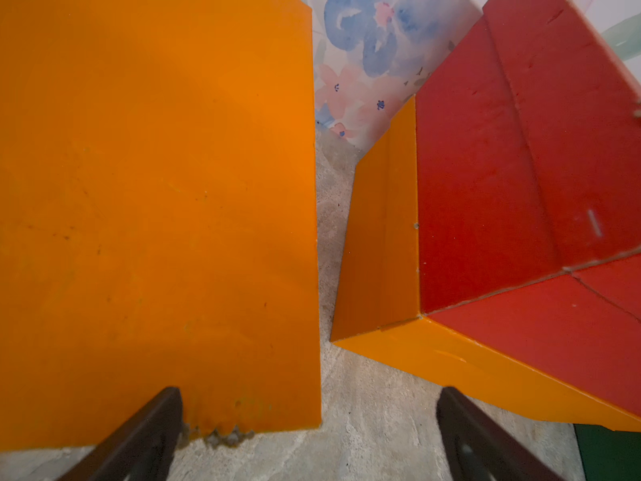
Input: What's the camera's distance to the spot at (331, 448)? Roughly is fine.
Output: Approximately 9 in.
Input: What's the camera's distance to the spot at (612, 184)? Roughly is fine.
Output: Approximately 4 in.
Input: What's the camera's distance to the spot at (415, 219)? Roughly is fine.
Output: Approximately 9 in.
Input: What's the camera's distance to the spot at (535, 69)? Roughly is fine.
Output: Approximately 7 in.
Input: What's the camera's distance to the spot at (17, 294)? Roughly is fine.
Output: Approximately 3 in.
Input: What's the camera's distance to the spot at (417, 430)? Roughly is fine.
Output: Approximately 11 in.
